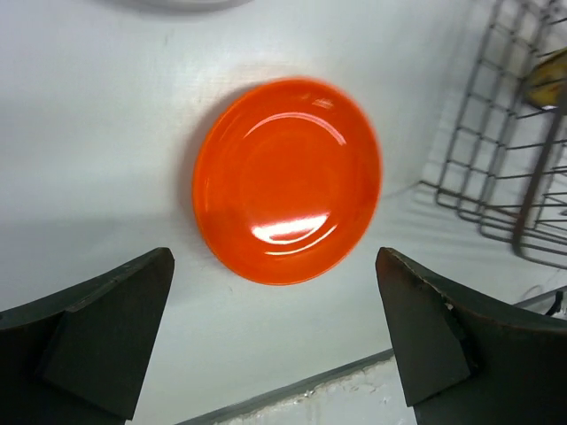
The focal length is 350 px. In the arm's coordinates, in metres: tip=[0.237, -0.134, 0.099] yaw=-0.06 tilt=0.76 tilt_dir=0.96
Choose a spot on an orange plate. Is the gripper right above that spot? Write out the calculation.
Orange plate: pixel (288, 174)
Going straight down, the gripper lands at: (213, 208)
Offset right in the picture: about 0.059 m
Offset up in the picture: about 0.019 m
Picture right, in the arm's axes = (cos(yaw), sin(yaw)) = (cos(-0.06), sin(-0.06)) = (0.998, -0.060)
Picture up, in the arm's axes = (-sin(yaw), cos(yaw)) = (0.060, 0.998)
Move = offset right * picture right + offset up * picture up = 0.059 * (0.998, -0.060) + 0.019 * (0.060, 0.998) = (0.060, 0.015) m
Goal = tip + move = (0.237, -0.134) + (0.060, 0.015) = (0.297, -0.119) m
Length of the move = sqrt(0.060^2 + 0.015^2) = 0.062 m
Lined up (within 0.02 m)? 0.062 >= 0.02, so no
